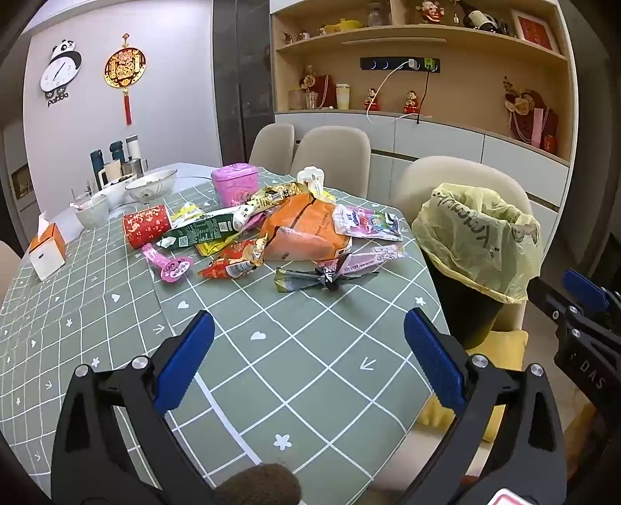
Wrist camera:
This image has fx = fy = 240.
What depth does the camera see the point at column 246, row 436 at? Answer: 13.3 cm
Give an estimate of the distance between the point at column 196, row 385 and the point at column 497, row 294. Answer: 40.1 cm
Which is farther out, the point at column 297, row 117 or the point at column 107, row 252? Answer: The point at column 297, row 117
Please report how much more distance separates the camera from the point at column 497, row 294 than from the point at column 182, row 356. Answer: 19.6 cm
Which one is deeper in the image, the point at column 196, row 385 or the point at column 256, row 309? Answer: The point at column 256, row 309
